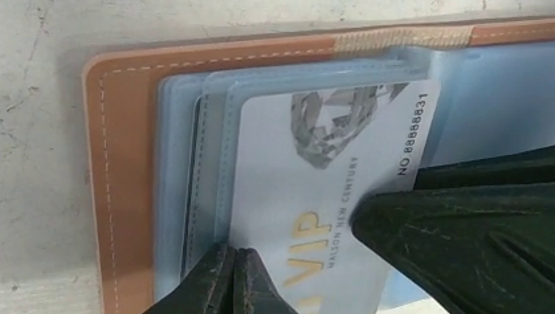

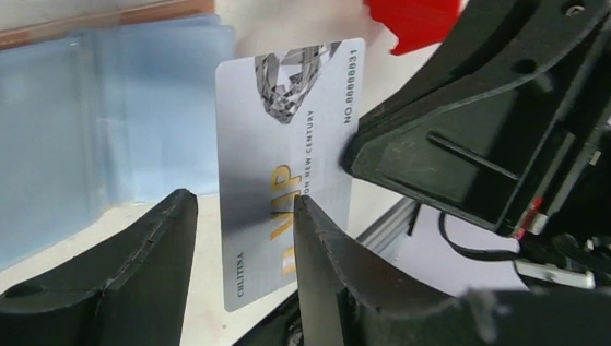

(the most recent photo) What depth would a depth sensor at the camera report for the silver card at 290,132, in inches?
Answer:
5.8 inches
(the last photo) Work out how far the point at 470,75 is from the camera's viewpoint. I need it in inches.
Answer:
7.6 inches
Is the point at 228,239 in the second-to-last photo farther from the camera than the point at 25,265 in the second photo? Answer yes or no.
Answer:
no
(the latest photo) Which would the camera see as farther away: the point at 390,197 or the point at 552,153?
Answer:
the point at 390,197
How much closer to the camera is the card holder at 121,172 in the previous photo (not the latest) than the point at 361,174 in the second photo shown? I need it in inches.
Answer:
1.5 inches
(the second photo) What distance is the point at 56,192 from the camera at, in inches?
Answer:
8.3 inches
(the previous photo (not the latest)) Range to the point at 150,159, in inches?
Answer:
5.2 inches
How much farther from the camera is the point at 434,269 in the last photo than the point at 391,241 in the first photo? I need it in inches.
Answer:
29.0 inches
